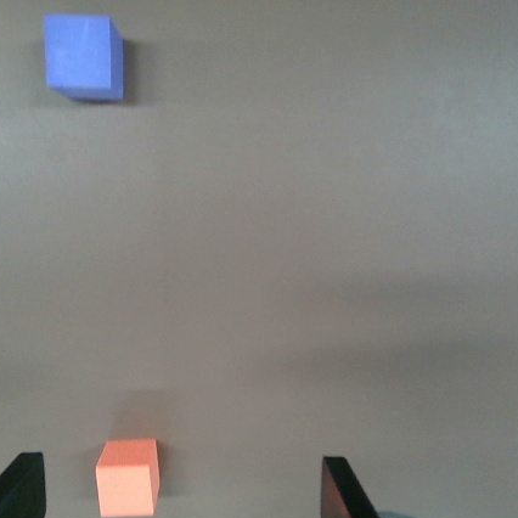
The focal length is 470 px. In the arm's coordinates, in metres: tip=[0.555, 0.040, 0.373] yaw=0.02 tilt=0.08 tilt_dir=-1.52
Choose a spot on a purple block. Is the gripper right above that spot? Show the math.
Purple block: pixel (82, 57)
Spot straight below the gripper: (204, 284)
Offset right in the image: about -0.106 m
Offset up in the image: about 0.219 m
Image right, in the arm's axes = (cos(yaw), sin(yaw)) = (cos(0.02), sin(0.02)) = (1.000, 0.020)
Image up, in the arm's axes = (-sin(yaw), cos(yaw)) = (-0.020, 1.000)
Move = offset right * image right + offset up * image up = -0.106 * (1.000, 0.020) + 0.219 * (-0.020, 1.000) = (-0.110, 0.217) m
Goal = tip + move = (0.555, 0.040) + (-0.110, 0.217) = (0.445, 0.257) m
Distance to move = sqrt((-0.110)^2 + 0.217^2) = 0.243 m
Lined up (within 0.02 m)? 0.243 >= 0.02, so no
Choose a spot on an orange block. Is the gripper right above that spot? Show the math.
Orange block: pixel (128, 477)
Spot straight below the gripper: (204, 284)
Offset right in the image: about -0.086 m
Offset up in the image: about -0.206 m
Image right, in the arm's axes = (cos(yaw), sin(yaw)) = (cos(0.02), sin(0.02)) = (1.000, 0.020)
Image up, in the arm's axes = (-sin(yaw), cos(yaw)) = (-0.020, 1.000)
Move = offset right * image right + offset up * image up = -0.086 * (1.000, 0.020) + (-0.206) * (-0.020, 1.000) = (-0.082, -0.208) m
Goal = tip + move = (0.555, 0.040) + (-0.082, -0.208) = (0.473, -0.168) m
Distance to move = sqrt((-0.082)^2 + (-0.208)^2) = 0.224 m
Lined up (within 0.02 m)? 0.224 >= 0.02, so no
